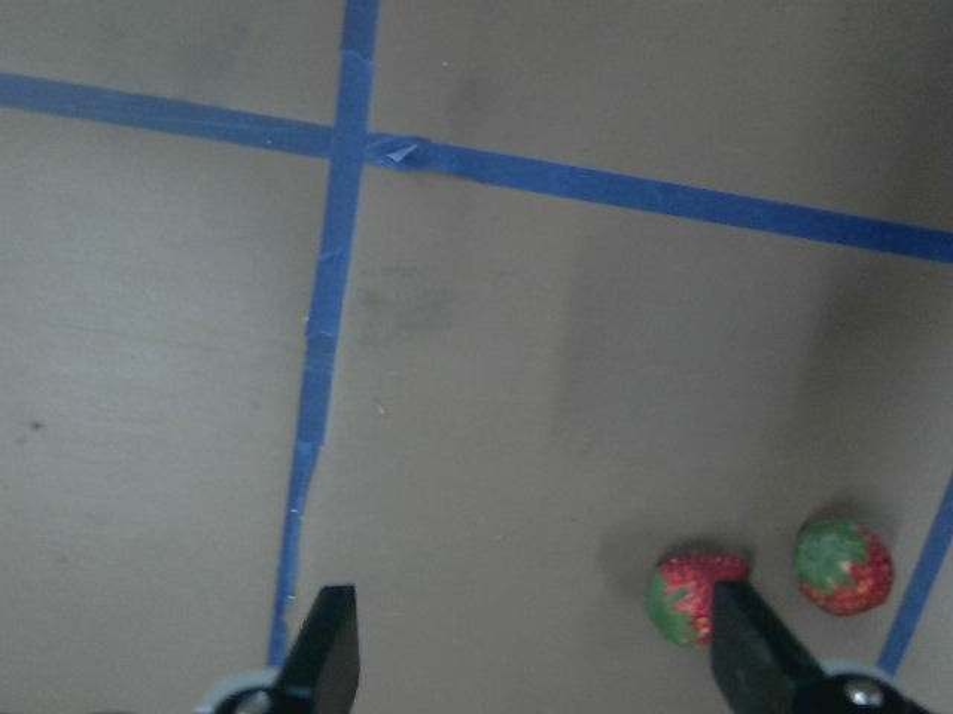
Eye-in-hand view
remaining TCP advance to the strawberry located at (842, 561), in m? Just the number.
0.071

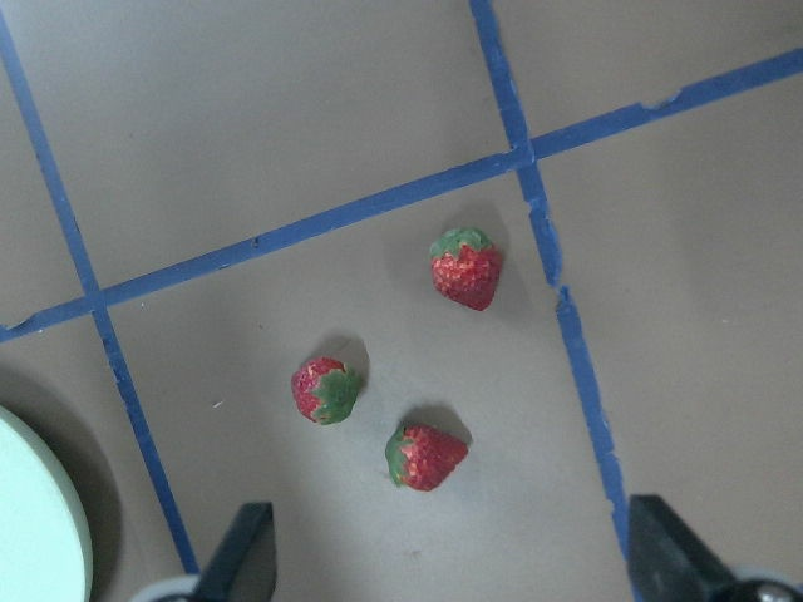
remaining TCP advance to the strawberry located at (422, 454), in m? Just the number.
0.109

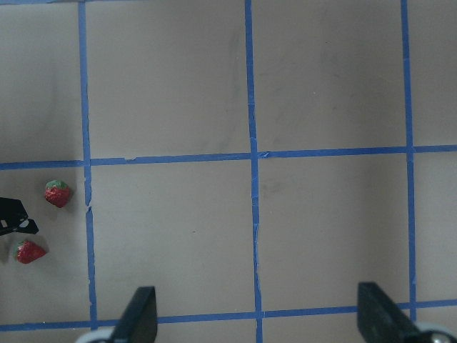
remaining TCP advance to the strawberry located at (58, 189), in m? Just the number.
0.294

